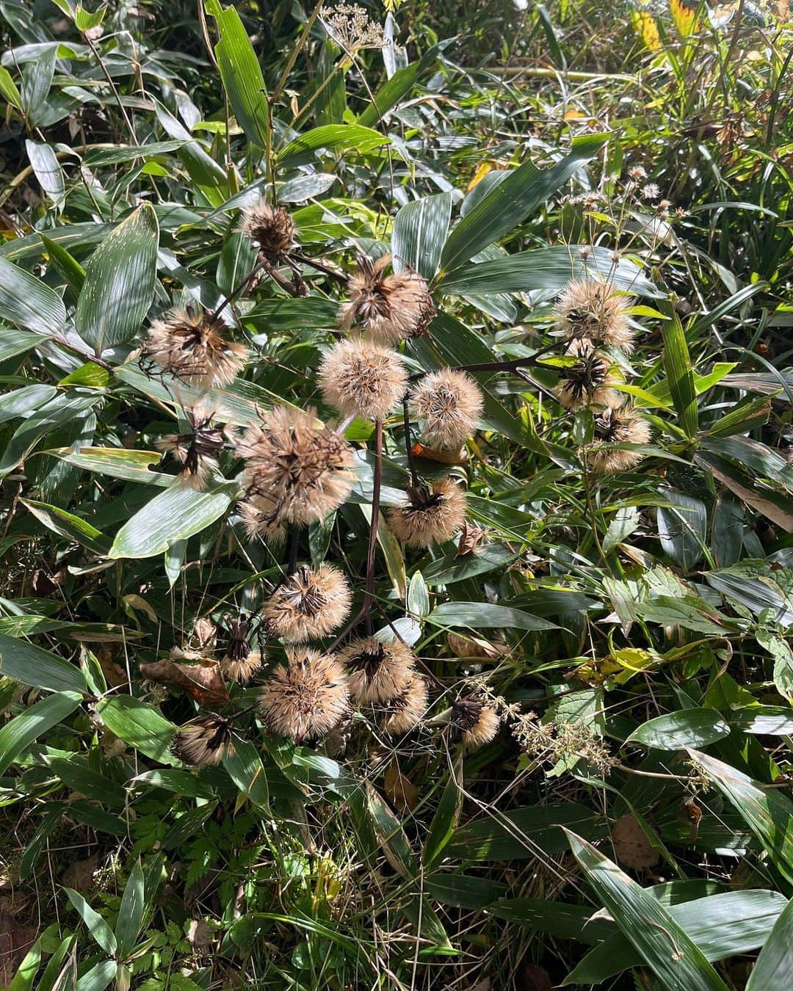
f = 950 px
Determine the physical width of the dandelion-like seed puff @ (194, 349). Measure in metres.
=> Approximately 0.038m.
how far away is the thin stem @ (410, 444) from the camera in this shot
Measure in metres.
=> Somewhere near 0.419m.
Would the brown seed head @ (305, 696) go between two walls 0.02m apart? True or false?
=> false
What gripper opening do I need for the thin stem @ (410, 444)? Measure in metres.
=> Just about 0.003m.
